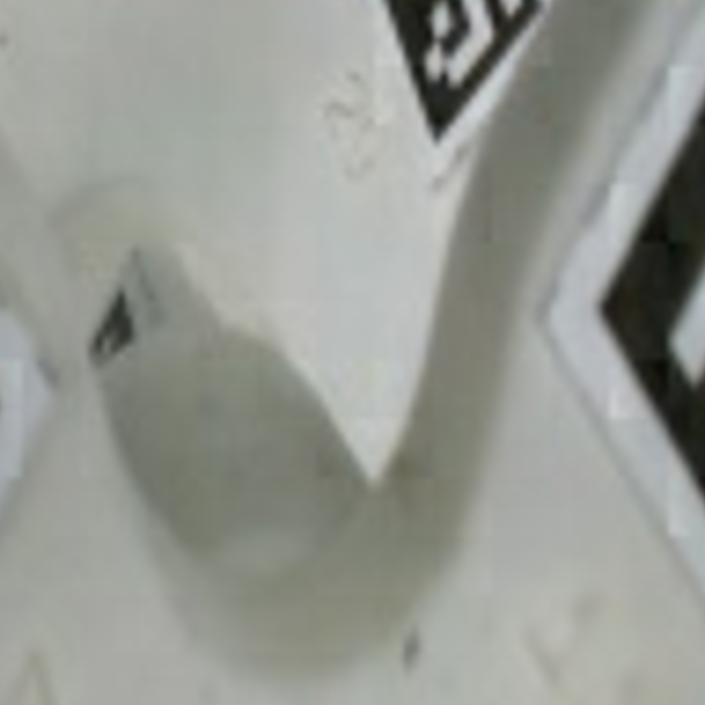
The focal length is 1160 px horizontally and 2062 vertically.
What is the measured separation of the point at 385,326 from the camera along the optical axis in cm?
18.7

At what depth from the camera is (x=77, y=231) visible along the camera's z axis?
6.55 inches

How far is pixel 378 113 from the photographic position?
18.2 centimetres

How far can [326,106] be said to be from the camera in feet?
0.59

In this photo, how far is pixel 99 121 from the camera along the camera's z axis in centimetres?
17.0

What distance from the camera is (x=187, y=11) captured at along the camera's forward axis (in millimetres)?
172
